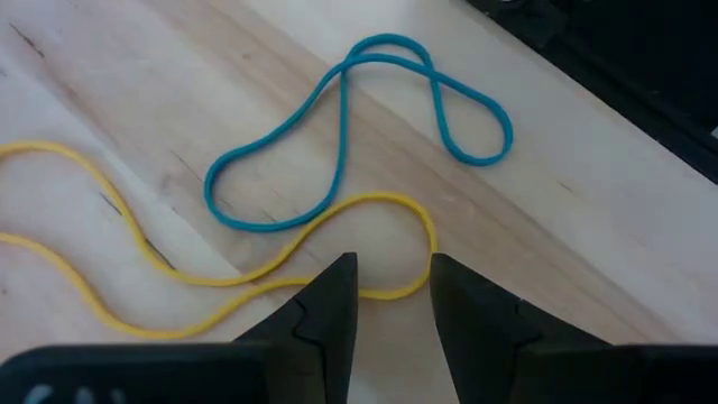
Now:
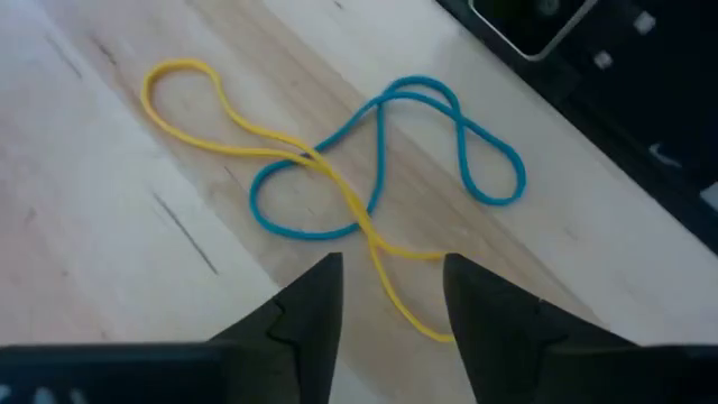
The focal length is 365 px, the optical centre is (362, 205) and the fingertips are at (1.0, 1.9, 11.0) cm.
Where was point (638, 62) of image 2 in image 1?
out of view
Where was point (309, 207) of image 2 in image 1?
[275, 190]
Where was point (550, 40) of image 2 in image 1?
out of view
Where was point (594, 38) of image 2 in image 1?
out of view
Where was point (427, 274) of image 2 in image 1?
[413, 249]
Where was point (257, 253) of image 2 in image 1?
[222, 246]
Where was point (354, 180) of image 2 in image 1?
[323, 156]
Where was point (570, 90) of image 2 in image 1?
[555, 33]
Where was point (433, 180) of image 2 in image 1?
[411, 146]
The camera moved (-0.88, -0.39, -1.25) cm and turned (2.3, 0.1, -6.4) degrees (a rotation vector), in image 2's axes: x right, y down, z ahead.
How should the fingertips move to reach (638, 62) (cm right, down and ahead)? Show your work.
Match in image 1: out of view, so can't triangulate
Estimated depth ≈ 14.3 cm
Right of the camera ≈ 11.0 cm
Down from the camera ≈ -5.7 cm
Offset = (right, down, depth) − fingertips = (11.0, -5.7, 14.3) − (1.0, 1.9, 11.0) = (10.0, -7.6, 3.3) cm
If I closed now, would that point be between the fingertips? no
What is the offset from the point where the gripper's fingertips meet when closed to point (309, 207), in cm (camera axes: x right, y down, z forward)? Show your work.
Match in image 1: (275, 190)
Lens distortion: small
With the camera's turn undone = (275, 190) rotated by (-2.3, -0.1, 6.4) degrees = (276, 195)
Shift in x = 276 − 309 = -33 px
Pixels from centre = 276 − 362 = -86 px
Depth = (focal length × move right − pixels from centre × move ahead) ÷ shift = (365 × (-0.88) − (-86) × (-1.25)) ÷ (-33) = (-321.2 − 107.5) ÷ (-33) = -428.7 ÷ (-33) = 13.0 cm
Right of the camera = (x − centre x) × depth ÷ focal length = (309 − 362) × 13.0 ÷ 365 = -1.9 cm
Down from the camera = (y − centre y) × depth ÷ focal length = (207 − 205) × 13.0 ÷ 365 = 0.1 cm
Offset = (right, down, depth) − fingertips = (-1.9, 0.1, 13.0) − (1.0, 1.9, 11.0) = (-2.9, -1.8, 2.0) cm
If I closed now, would that point be between the fingertips? no
